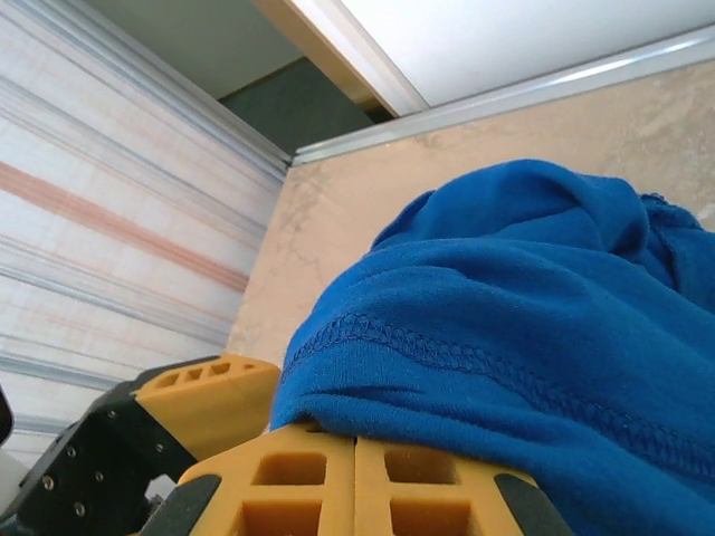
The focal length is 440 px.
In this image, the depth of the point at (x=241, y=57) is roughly 300.7 cm.
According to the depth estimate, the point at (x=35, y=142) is 59.9 cm from the camera.
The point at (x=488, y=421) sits 7.0 cm from the camera.
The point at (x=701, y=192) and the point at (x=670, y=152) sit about 4.9 cm from each other.
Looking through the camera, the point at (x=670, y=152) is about 39.0 cm away.
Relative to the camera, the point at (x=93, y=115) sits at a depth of 64.8 cm.
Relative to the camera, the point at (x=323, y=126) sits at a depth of 235.2 cm.
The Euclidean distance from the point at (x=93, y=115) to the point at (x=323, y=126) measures 179.5 cm.
